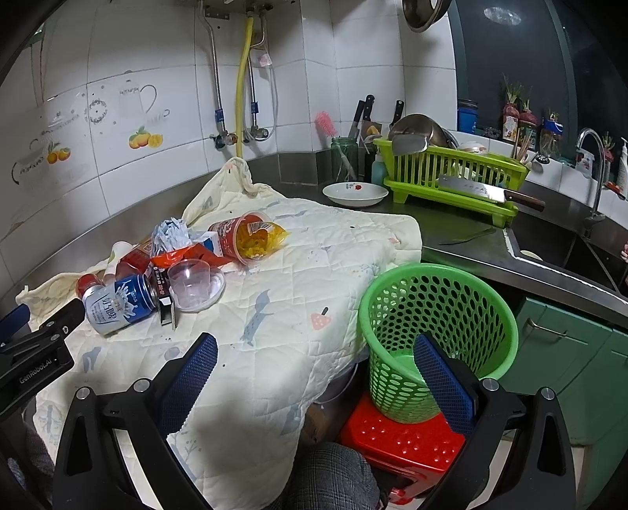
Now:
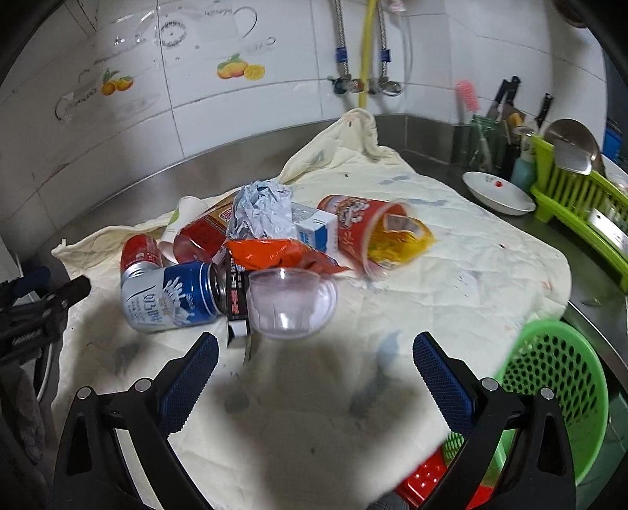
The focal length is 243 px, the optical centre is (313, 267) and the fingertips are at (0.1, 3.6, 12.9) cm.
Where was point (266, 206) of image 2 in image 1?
[172, 232]
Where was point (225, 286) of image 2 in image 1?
[154, 287]
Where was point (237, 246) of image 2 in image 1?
[158, 259]
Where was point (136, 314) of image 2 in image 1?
[98, 315]
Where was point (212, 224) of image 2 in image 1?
[140, 254]
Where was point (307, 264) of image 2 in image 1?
[199, 255]
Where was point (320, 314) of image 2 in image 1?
[215, 289]
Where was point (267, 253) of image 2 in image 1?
[175, 256]
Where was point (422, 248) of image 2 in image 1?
[278, 240]
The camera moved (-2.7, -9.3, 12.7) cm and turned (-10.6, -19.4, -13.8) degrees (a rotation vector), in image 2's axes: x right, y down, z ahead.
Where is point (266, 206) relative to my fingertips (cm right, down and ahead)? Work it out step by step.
In image 1: (172, 232)
Lens distortion: too large to triangulate
Depth by eye: about 23.3 cm
Right of the camera: about -4.6 cm
Down from the camera: about -6.1 cm
Offset = (right, down, depth) - fingertips = (-4.6, -6.1, 23.3) - (0.1, 3.6, 12.9) = (-4.7, -9.7, 10.4) cm
Would the fingertips close on that exact spot? no
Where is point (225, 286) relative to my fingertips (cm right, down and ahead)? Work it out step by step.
In image 1: (154, 287)
Lens distortion: significant, but it mostly cancels in the depth
Corrected for the turn = (154, 287) rotated by (10.6, 19.4, 13.8) degrees = (256, 218)
Parallax in y = 218 - 286 = -68 px
Pixels from centre = 218 - 267 = -49 px
Depth = (focal length * move down - pixels from centre * move ahead) / parallax = (243 * (-9.3) - (-49) * 12.7) / (-68) = (-2259.9 - (-622.3)) / (-68) = -1637.6 / (-68) = 24.1 cm
Right of the camera: about -9.1 cm
Down from the camera: about 2.1 cm
Offset = (right, down, depth) - fingertips = (-9.1, 2.1, 24.1) - (0.1, 3.6, 12.9) = (-9.2, -1.5, 11.2) cm
Would the fingertips close on that exact spot? no
